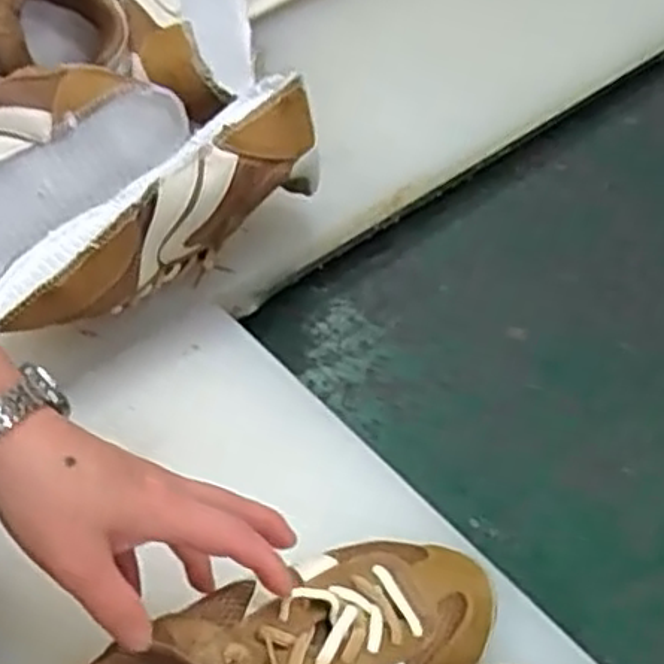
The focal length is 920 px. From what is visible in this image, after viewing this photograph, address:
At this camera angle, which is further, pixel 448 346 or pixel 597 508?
pixel 448 346

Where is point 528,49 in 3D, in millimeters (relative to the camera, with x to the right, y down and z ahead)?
(183, -263, 928)

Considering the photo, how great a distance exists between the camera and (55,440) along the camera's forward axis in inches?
14.21

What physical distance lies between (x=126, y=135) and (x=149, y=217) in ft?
0.291

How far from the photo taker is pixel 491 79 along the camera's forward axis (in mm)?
940

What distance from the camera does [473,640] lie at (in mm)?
452

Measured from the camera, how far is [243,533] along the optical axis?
0.388 m

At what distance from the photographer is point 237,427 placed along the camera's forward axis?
1.797 ft

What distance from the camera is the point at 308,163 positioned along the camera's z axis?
0.606m

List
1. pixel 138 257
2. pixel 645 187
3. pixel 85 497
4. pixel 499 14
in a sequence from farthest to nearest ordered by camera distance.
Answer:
pixel 499 14 → pixel 645 187 → pixel 138 257 → pixel 85 497

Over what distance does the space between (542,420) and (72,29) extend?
45.2 centimetres

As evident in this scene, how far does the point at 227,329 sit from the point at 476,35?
473 millimetres

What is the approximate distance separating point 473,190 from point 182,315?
0.283 meters

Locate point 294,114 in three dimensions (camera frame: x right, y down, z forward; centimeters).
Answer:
(-2.5, -13.4, 59.4)

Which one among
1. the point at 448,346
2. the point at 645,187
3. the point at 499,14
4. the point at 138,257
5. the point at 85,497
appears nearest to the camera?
the point at 85,497

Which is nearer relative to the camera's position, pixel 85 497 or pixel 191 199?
pixel 85 497

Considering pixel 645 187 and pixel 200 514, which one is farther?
pixel 645 187

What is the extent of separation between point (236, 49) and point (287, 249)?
0.613ft

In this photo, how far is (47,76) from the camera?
610 millimetres

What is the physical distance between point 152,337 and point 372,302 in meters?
0.175

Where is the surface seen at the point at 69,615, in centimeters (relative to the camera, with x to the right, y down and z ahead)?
(-14.1, 15.2, 47.1)

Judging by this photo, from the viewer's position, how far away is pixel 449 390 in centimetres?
63.6

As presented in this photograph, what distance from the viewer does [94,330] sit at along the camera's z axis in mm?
585
